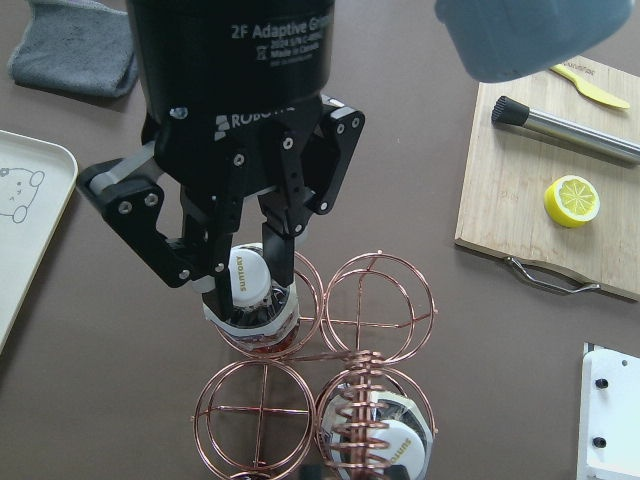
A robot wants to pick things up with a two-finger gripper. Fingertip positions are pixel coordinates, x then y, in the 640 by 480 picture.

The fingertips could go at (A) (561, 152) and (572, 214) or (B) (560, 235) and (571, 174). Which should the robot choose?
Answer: B

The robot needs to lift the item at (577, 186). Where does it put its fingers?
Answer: [[547, 177], [588, 231]]

